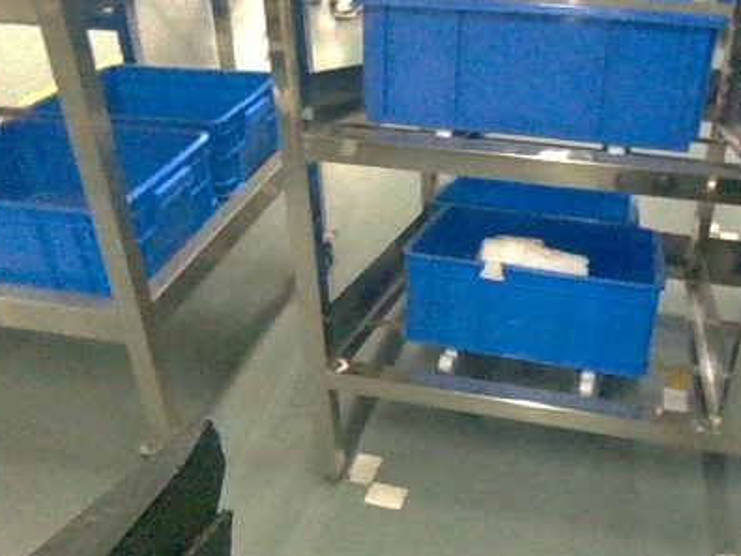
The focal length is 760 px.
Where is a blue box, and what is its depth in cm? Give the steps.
Location: (532, 315)
Edges: (407, 266), (655, 305)
Apparent span = √((655 - 407)² + (305 - 266)²) = 251 px
Actual span ≈ 40.3 cm
Distance from the camera = focal length × actual span / apparent span = 760 × 40.3 / 251 = 122.0 cm
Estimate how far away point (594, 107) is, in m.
0.988
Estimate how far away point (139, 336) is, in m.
1.182
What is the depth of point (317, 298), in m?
1.163
